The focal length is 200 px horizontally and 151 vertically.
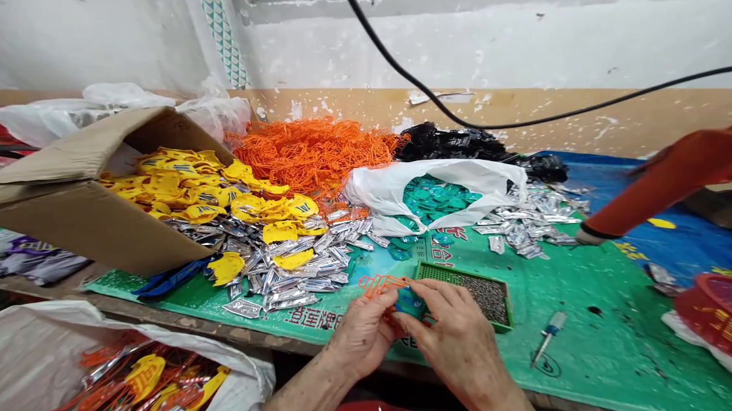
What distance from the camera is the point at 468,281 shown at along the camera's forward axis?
35.8 cm

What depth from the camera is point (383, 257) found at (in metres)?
0.414

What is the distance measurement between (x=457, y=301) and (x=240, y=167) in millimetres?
593

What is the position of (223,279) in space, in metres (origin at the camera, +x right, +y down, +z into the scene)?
(-0.247, 0.168, 0.335)

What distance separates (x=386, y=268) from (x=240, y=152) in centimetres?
61.4

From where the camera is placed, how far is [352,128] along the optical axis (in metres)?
0.649

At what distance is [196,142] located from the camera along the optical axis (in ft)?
1.524

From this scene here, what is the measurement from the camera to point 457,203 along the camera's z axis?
540 mm

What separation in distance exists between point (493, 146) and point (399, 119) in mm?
371

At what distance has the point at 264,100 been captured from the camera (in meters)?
0.790

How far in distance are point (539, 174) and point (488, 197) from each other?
0.354 m

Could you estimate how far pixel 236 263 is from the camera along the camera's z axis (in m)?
0.358

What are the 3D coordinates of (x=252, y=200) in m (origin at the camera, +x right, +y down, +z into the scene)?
(-0.275, -0.018, 0.466)

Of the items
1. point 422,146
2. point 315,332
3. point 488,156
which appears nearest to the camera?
point 315,332

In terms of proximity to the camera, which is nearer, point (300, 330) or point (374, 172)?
point (300, 330)

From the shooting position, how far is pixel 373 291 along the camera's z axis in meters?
0.278

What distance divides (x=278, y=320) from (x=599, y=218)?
1.694ft

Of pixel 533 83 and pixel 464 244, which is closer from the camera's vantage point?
pixel 464 244

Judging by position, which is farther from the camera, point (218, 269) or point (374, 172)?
point (374, 172)

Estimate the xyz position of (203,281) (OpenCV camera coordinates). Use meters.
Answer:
(-0.297, 0.185, 0.353)

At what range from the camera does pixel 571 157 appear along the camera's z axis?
831 millimetres

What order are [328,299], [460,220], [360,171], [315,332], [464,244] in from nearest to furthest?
1. [315,332]
2. [328,299]
3. [464,244]
4. [460,220]
5. [360,171]

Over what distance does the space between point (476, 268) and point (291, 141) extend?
70.5 centimetres
